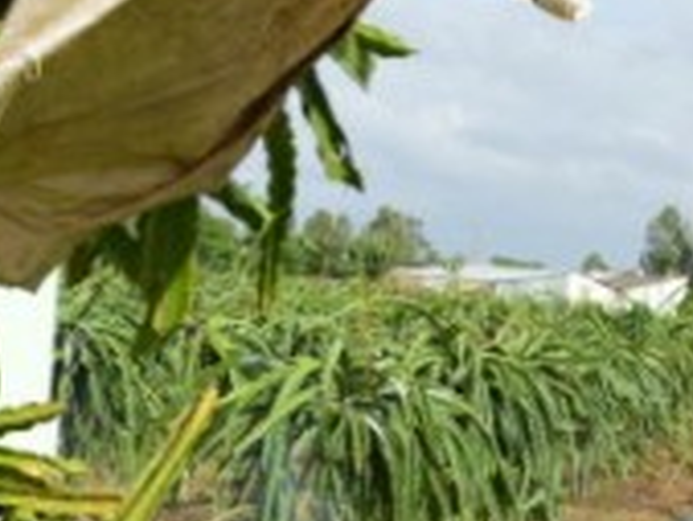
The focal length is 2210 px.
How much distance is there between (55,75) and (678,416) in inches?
712

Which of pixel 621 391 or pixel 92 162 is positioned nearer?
pixel 92 162

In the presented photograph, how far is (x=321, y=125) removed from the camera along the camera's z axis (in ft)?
7.67

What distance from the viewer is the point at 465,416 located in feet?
32.8

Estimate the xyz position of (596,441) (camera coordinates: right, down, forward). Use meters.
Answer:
(1.53, 1.11, 13.57)

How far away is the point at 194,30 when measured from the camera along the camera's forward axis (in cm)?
193

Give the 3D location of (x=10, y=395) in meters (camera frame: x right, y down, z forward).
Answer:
(-0.45, 0.18, 2.94)

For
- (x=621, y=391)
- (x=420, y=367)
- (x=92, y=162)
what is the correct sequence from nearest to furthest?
1. (x=92, y=162)
2. (x=420, y=367)
3. (x=621, y=391)

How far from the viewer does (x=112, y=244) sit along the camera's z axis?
2266mm

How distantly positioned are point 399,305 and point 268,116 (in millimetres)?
10469

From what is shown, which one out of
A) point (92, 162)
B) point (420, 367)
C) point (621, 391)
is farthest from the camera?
point (621, 391)

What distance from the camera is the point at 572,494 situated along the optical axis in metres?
13.7

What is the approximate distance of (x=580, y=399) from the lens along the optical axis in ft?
42.6

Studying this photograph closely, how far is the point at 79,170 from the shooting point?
2.03 metres

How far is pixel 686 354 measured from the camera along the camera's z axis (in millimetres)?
21162

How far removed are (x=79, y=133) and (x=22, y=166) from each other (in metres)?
0.06

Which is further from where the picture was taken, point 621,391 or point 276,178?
point 621,391

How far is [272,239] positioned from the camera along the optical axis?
2.37m

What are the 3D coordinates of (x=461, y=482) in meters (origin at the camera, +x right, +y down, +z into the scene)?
(0.47, 0.90, 9.01)

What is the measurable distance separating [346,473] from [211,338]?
1.04 meters

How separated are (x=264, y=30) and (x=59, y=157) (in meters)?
0.22

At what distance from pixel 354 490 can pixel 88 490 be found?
6625 millimetres
